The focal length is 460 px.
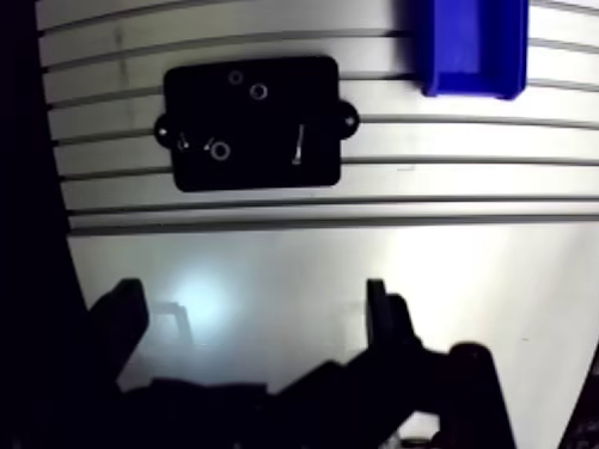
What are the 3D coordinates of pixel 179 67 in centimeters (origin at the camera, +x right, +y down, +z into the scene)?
(-14.0, -18.1, 49.5)

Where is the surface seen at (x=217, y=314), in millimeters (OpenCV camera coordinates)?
(-115, 124, 620)

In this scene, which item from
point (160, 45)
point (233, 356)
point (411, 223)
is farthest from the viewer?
point (233, 356)

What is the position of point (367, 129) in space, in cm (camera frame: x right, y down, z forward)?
(7.8, -11.0, 52.0)

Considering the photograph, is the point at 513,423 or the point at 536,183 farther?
the point at 513,423

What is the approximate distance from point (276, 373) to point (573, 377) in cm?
49.1

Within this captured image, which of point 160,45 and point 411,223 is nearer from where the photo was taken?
point 160,45

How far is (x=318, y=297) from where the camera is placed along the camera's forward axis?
0.599m

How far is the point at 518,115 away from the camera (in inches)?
19.62

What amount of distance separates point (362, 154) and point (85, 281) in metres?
0.428

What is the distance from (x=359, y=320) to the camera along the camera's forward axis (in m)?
0.609

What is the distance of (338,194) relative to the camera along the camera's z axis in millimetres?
554

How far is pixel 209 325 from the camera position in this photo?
62.8cm

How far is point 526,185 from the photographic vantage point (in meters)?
0.530

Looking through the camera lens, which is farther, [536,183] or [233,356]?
[233,356]

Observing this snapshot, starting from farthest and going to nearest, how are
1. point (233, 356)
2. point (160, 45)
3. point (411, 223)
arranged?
point (233, 356) > point (411, 223) > point (160, 45)

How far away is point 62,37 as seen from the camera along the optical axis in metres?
0.493

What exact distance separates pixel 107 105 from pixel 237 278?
11.08 inches

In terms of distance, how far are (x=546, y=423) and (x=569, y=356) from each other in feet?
0.523

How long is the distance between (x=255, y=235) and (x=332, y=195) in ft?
0.356

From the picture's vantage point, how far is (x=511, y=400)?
25.83 inches

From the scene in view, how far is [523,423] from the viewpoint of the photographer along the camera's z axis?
67.6 cm

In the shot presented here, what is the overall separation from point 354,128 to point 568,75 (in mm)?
278
